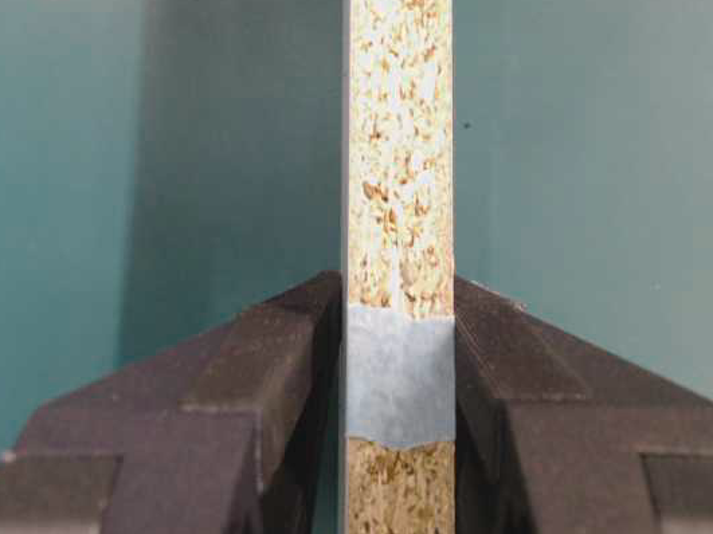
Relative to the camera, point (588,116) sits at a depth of 16.8 centimeters.
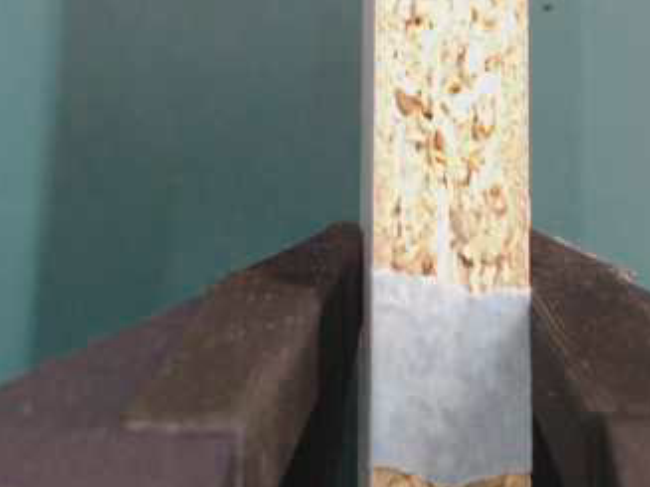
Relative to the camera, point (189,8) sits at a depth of 17.3 centimeters.
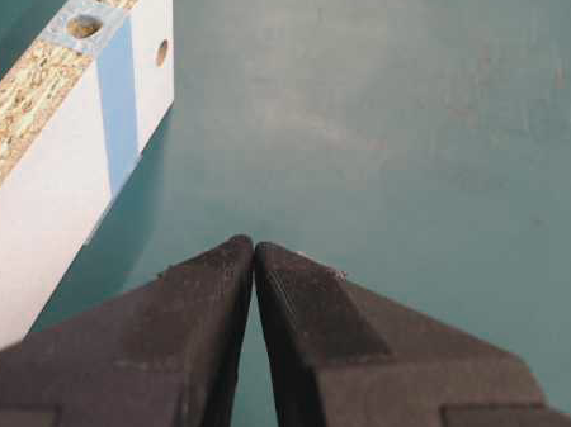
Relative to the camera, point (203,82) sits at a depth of 25.0 centimeters.
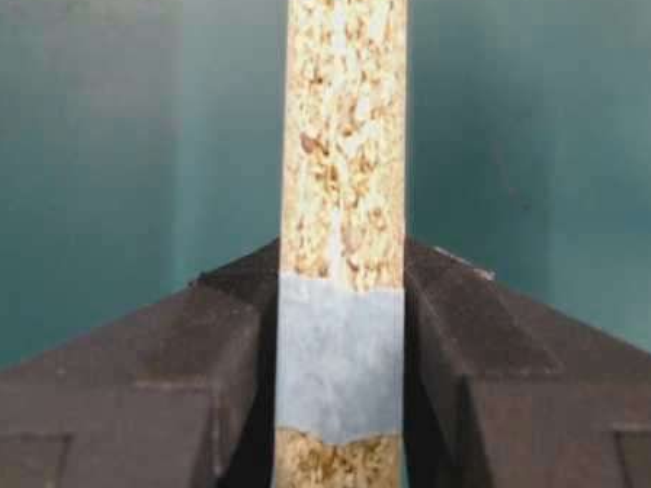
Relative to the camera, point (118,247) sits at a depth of 23.1 centimeters.
